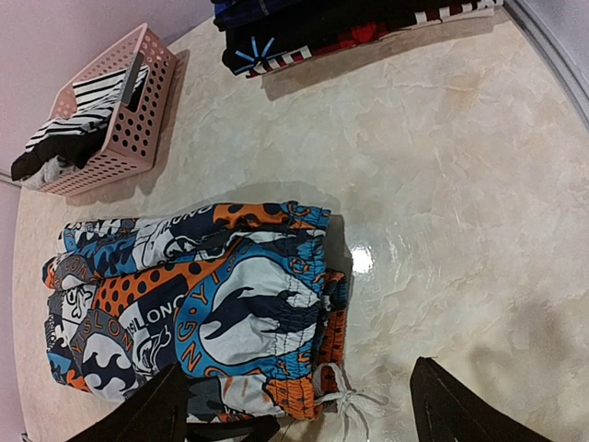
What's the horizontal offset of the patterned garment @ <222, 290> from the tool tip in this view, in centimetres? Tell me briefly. My estimate is 5.9 cm left.
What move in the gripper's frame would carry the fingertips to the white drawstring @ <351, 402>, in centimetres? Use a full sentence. The gripper should go 4.2 cm right, 13.3 cm down and 7.3 cm forward.
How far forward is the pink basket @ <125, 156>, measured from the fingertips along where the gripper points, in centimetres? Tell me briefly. Approximately 26.8 cm.
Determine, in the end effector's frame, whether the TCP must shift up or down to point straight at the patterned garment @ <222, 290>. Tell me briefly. It's down.
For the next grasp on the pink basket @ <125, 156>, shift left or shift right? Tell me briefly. Left, no doubt.
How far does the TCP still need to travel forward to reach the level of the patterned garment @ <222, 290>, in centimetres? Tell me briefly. 13.5 cm more.
